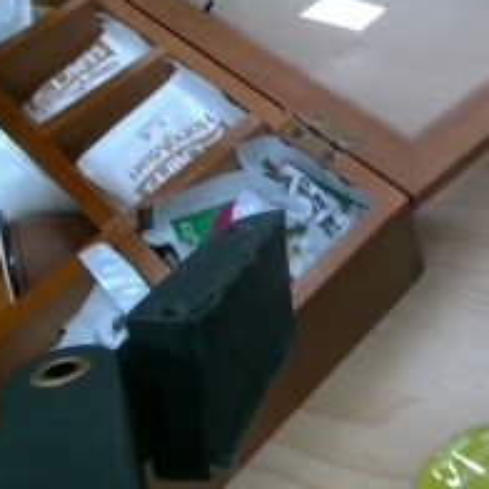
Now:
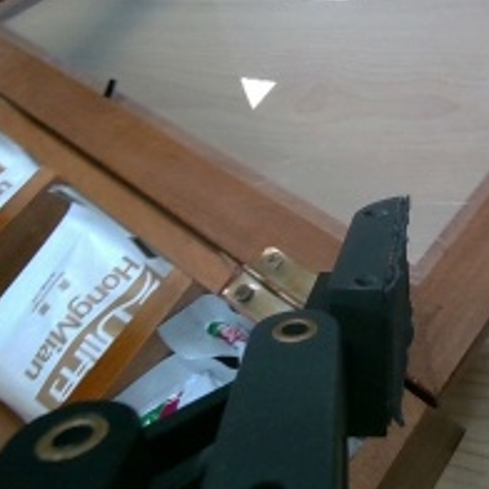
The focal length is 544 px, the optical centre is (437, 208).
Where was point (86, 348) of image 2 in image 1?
[173, 163]
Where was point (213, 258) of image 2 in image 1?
[277, 110]
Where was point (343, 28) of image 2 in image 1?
[376, 6]
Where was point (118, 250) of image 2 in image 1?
[202, 109]
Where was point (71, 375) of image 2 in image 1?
[161, 178]
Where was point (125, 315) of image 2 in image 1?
[201, 149]
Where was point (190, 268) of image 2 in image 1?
[262, 113]
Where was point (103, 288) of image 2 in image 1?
[188, 131]
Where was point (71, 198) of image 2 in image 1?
[176, 67]
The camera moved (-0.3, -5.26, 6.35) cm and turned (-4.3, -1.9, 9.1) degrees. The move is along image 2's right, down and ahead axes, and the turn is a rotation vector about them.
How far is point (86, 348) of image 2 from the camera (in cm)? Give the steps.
In image 1: (173, 163)
Lens distortion: small
Corrected for the turn = (173, 163) rotated by (4.3, 1.9, -9.1) degrees = (186, 163)
Disparity in y = 163 - 348 = -185 px
Pixels from centre = 163 - 208 = -45 px
Depth = (focal length × move down - pixels from centre × move ahead) / disparity = (544 × (-5.26) - (-45) × 6.35) / (-185) = (-2861.44 - (-285.75)) / (-185) = -2575.69 / (-185) = 13.9 cm
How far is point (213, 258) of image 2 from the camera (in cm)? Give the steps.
In image 1: (277, 110)
Lens distortion: small
Corrected for the turn = (277, 110) rotated by (4.3, 1.9, -9.1) degrees = (277, 94)
Disparity in y = 94 - 258 = -164 px
Pixels from centre = 94 - 208 = -114 px
Depth = (focal length × move down - pixels from centre × move ahead) / disparity = (544 × (-5.26) - (-114) × 6.35) / (-164) = (-2861.44 - (-723.9)) / (-164) = -2137.54 / (-164) = 13.0 cm
